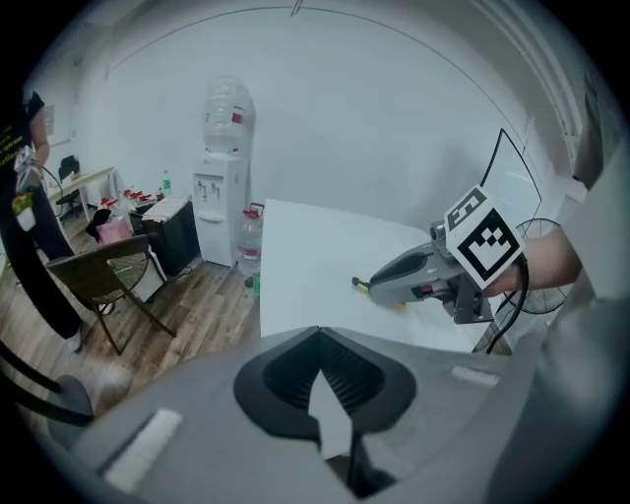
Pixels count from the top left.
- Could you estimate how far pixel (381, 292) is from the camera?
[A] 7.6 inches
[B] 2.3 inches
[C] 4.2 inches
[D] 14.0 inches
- [A] 7.6 inches
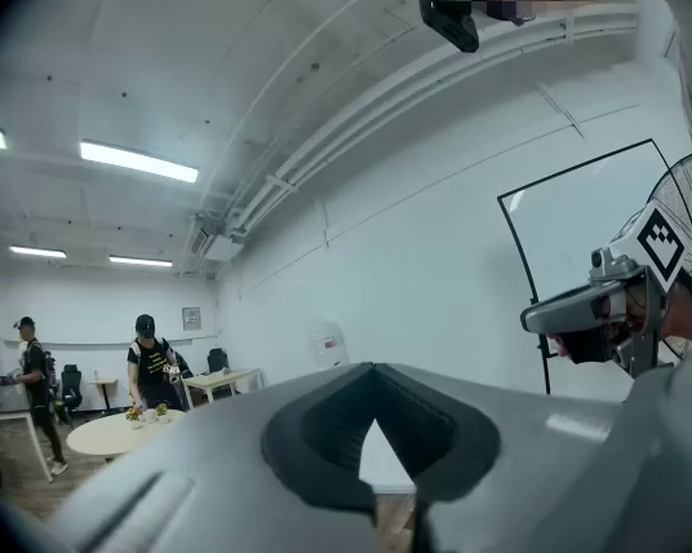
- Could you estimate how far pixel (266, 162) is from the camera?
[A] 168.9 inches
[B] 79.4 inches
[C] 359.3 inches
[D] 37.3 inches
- [B] 79.4 inches
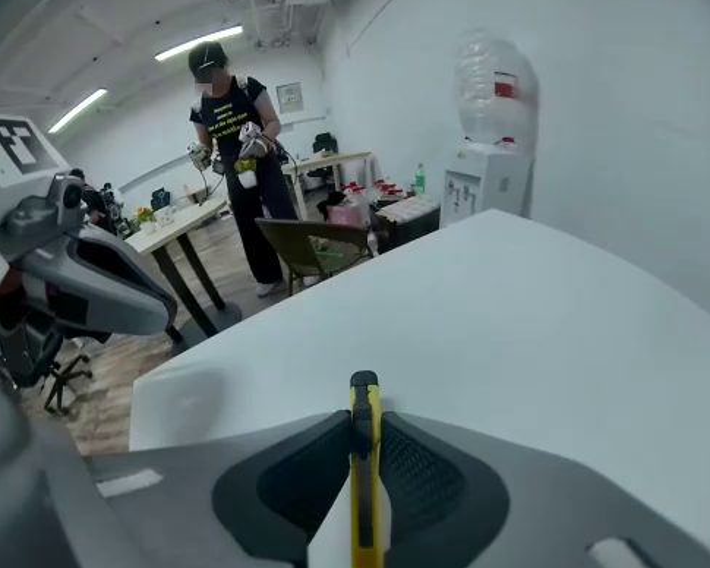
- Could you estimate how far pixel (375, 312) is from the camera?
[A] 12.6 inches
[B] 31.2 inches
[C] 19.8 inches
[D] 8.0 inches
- [D] 8.0 inches
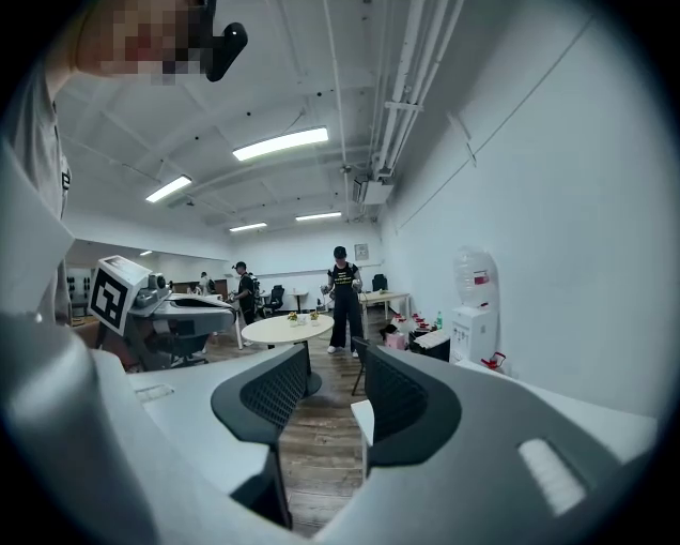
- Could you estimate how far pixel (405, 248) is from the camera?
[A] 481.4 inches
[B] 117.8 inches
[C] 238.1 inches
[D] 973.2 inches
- [B] 117.8 inches
